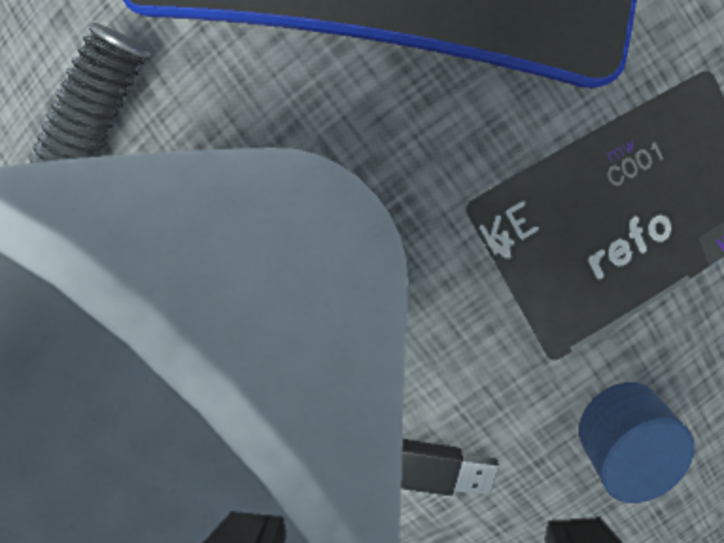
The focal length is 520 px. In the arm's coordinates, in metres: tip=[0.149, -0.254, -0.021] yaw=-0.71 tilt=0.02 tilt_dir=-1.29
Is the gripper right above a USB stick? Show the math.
USB stick: at (445, 470)
Where the gripper would land: (413, 347)
Gap right in the picture ≈ 0.009 m
Gap up in the picture ≈ -0.038 m
Picture right, in the arm's axes = (cos(yaw), sin(yaw)) = (cos(-0.71), sin(-0.71)) = (0.758, -0.652)
Picture up, in the arm's axes = (-sin(yaw), cos(yaw)) = (0.652, 0.758)
Move = gap right × picture right + gap up × picture up = 0.009 × (0.758, -0.652) + (-0.038) × (0.652, 0.758) = (-0.018, -0.035) m
New position = tip + move = (0.149, -0.254) + (-0.018, -0.035) = (0.131, -0.289) m
Length of the move = √((-0.018)² + (-0.035)²) = 0.039 m
Lined up (within 0.02 m)? 0.039 ≥ 0.02, so no
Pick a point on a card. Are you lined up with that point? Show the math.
Card: at (622, 214)
Where the gripper would land: (413, 347)
Gap right in the picture ≈ 0.058 m
Gap up in the picture ≈ 0.040 m
Picture right, in the arm's axes = (cos(yaw), sin(yaw)) = (cos(-0.71), sin(-0.71)) = (0.758, -0.652)
Picture up, in the arm's axes = (-sin(yaw), cos(yaw)) = (0.652, 0.758)
Move = gap right × picture right + gap up × picture up = 0.058 × (0.758, -0.652) + 0.040 × (0.652, 0.758) = (0.070, -0.007) m
New position = tip + move = (0.149, -0.254) + (0.070, -0.007) = (0.219, -0.261) m
Length of the move = √(0.070² + (-0.007)²) = 0.070 m
Lined up (within 0.02 m)? 0.070 ≥ 0.02, so no
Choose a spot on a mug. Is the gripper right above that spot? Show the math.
Mug: at (95, 443)
Where the gripper would land: (413, 347)
Gap right in the picture ≈ -0.067 m
Gap up in the picture ≈ -0.001 m
Picture right, in the arm's axes = (cos(yaw), sin(yaw)) = (cos(-0.71), sin(-0.71)) = (0.758, -0.652)
Picture up, in the arm's axes = (-sin(yaw), cos(yaw)) = (0.652, 0.758)
Move = gap right × picture right + gap up × picture up = -0.067 × (0.758, -0.652) + (-0.001) × (0.652, 0.758) = (-0.051, 0.043) m
New position = tip + move = (0.149, -0.254) + (-0.051, 0.043) = (0.098, -0.211) m
Length of the move = √((-0.051)² + 0.043²) = 0.067 m
Lined up (within 0.02 m)? 0.067 ≥ 0.02, so no
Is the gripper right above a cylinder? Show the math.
Cylinder: at (636, 443)
Where the gripper would land: (413, 347)
Gap right in the picture ≈ 0.060 m
Gap up in the picture ≈ -0.019 m
Picture right, in the arm's axes = (cos(yaw), sin(yaw)) = (cos(-0.71), sin(-0.71)) = (0.758, -0.652)
Picture up, in the arm's axes = (-sin(yaw), cos(yaw)) = (0.652, 0.758)
Move = gap right × picture right + gap up × picture up = 0.060 × (0.758, -0.652) + (-0.019) × (0.652, 0.758) = (0.033, -0.054) m
New position = tip + move = (0.149, -0.254) + (0.033, -0.054) = (0.182, -0.308) m
Length of the move = √(0.033² + (-0.054)²) = 0.063 m
Lined up (within 0.02 m)? 0.063 ≥ 0.02, so no
